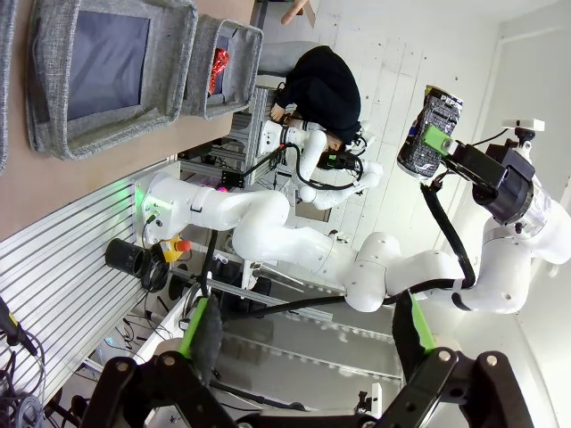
Relative to the camera, point [144, 181] is deeper than point [200, 61] by 258 millimeters.
Relative to the camera, point [330, 394] is deeper than point [117, 168] by 2277 millimeters.
Relative to the camera, point [294, 332] is deeper than point [193, 389] by 3282 millimeters.
The camera is separated from point [502, 347] by 1838 millimeters.
The actual distance between point [193, 389] and point [502, 347] is close to 2510 millimeters.
